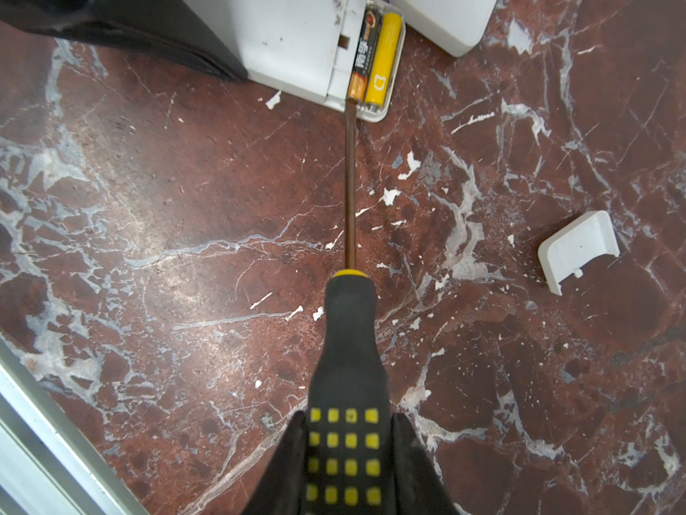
* **real distance pixel [23, 59] to pixel [353, 158]:** 16 cm
* **camera range to pixel [457, 29]:** 16 cm
* **pixel [353, 158] camera distance:** 14 cm
* **Euclidean distance pixel [89, 467] to pixel [457, 29]:** 31 cm
